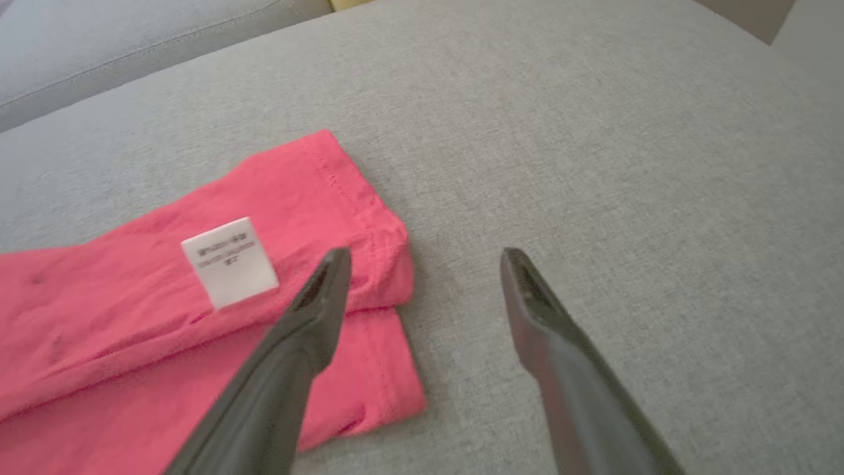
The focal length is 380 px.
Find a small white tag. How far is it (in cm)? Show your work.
Position in the image: (225, 251)
Opposite edges: (214, 229), (245, 297)
Apparent size = sqrt((245 - 214)**2 + (297 - 229)**2) = 75 px
Physical size ~ 3.1 cm
Distance from the camera = focal length * physical size / apparent size = 380 * 3.1 / 75 = 15.7 cm
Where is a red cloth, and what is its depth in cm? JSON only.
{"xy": [84, 352], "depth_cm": 15.4}
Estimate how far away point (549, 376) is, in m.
0.076
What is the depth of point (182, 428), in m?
0.148
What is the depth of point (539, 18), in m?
0.297
